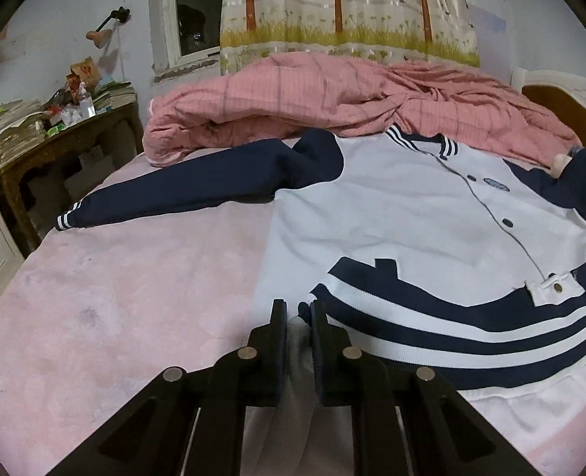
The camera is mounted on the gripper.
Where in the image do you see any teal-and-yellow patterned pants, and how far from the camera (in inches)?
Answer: no teal-and-yellow patterned pants visible
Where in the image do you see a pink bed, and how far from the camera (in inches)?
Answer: [118, 296], 7.0 in
